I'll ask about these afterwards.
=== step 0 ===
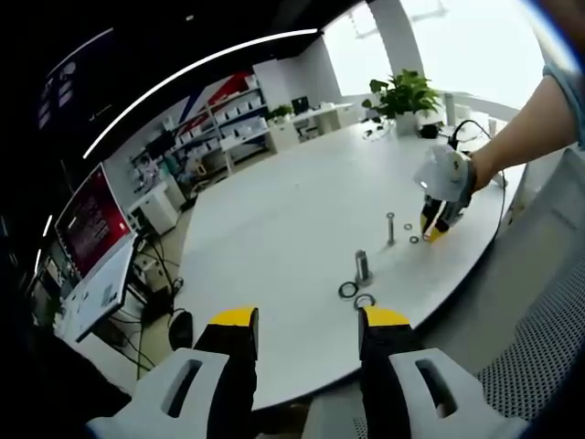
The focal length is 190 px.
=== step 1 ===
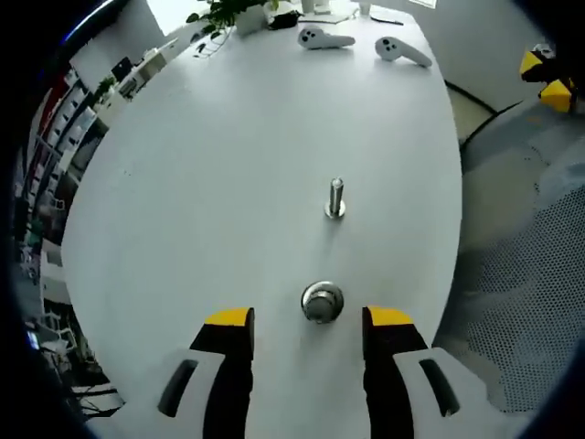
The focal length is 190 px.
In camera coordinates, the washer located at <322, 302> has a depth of 116 millimetres.
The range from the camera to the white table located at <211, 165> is 238 millimetres.
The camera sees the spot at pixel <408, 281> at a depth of 167 millimetres.
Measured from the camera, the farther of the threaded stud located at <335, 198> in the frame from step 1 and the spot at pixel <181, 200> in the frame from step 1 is the spot at pixel <181, 200> in the frame from step 1.
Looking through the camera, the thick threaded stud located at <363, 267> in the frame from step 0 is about 298 millimetres away.
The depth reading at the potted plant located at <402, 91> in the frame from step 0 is 678 millimetres.
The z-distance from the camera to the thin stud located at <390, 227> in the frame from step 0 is 361 millimetres.
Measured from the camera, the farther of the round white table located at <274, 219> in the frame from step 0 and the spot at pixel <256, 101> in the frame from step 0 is the spot at pixel <256, 101> in the frame from step 0.
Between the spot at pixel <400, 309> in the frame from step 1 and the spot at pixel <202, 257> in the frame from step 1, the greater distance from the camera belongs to the spot at pixel <202, 257> in the frame from step 1.
